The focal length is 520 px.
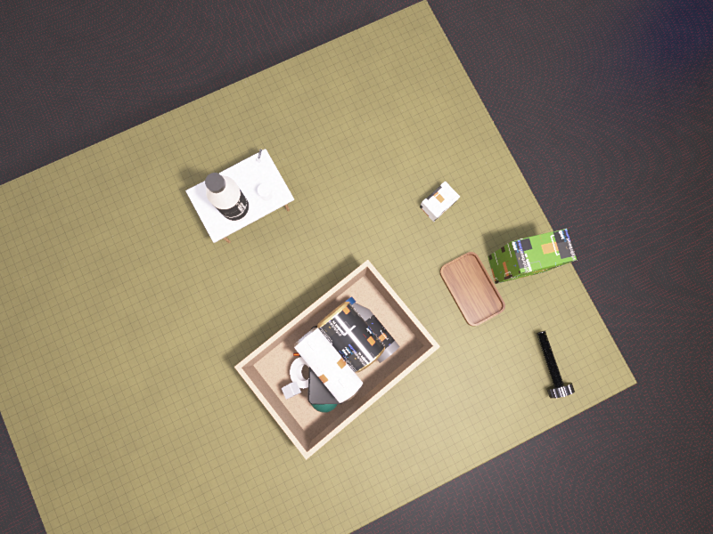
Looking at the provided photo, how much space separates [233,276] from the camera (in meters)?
1.054

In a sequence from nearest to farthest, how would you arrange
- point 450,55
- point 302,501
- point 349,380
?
point 349,380
point 302,501
point 450,55

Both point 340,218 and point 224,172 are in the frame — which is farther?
point 340,218

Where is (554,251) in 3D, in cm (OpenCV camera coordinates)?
(34.4, -2.7, 91.0)

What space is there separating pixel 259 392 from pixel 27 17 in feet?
5.530

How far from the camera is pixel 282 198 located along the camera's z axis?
3.248 feet

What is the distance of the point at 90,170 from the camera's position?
3.549 feet

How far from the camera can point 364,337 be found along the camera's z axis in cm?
91.0

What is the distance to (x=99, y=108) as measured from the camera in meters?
1.746

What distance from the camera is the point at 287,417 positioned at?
95.5cm

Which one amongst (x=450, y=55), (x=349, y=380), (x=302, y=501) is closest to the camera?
(x=349, y=380)

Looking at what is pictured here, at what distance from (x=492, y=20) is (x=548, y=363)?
132.0 cm

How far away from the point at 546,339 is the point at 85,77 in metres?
1.671

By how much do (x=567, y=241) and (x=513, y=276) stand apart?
108 mm

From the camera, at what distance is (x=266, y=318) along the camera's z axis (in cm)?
104.3

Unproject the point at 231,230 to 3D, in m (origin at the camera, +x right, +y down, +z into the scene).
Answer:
(-0.234, -0.069, 0.979)

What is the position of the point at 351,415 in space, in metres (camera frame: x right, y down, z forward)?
(-0.008, 0.255, 0.902)

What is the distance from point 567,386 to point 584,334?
0.124 metres

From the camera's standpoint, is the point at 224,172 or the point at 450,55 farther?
the point at 450,55

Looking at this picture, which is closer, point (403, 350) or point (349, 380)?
point (349, 380)

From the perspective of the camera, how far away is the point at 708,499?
159.5 centimetres

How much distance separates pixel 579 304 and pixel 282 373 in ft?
1.998

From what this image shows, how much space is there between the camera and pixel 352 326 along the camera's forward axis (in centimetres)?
90.8
